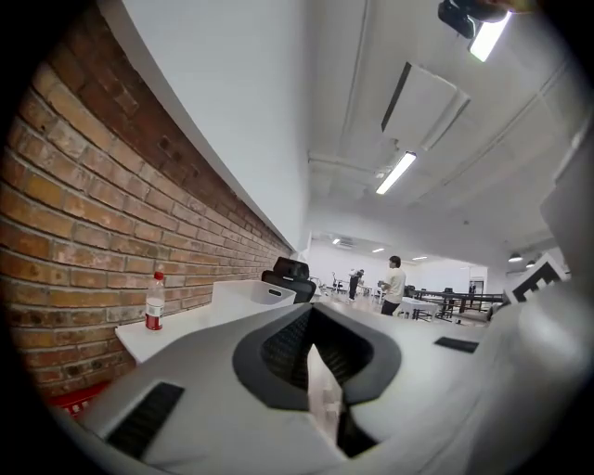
1. Depth check: which is nearer the camera, the surface at (186, 256) or the surface at (361, 189)? Format: JSON
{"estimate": "surface at (186, 256)"}
2. How much distance lies between the surface at (186, 256) and the surface at (303, 113), point to point? In meters, please. Roughly is fine. Format: JSON
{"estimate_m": 1.7}
3. Range to the surface at (282, 212)? In meters, please. Roughly is fine. Format: JSON
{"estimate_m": 1.5}
4. Measure how far the surface at (361, 189) and the surface at (379, 172) are from each other. In meters, please. Roughly is fine. Format: JSON
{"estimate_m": 1.0}
5. What is the distance between the camera and the surface at (379, 172)? In meters, please. Roughly is fine. Format: JSON
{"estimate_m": 2.0}
6. Of the surface at (303, 113) and the surface at (330, 288), is the latter farther from the camera? Format: JSON
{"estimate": true}
7. Could you estimate how far the surface at (287, 138) is from the camera? In meters, please. Roughly is fine. Format: JSON
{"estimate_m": 1.1}
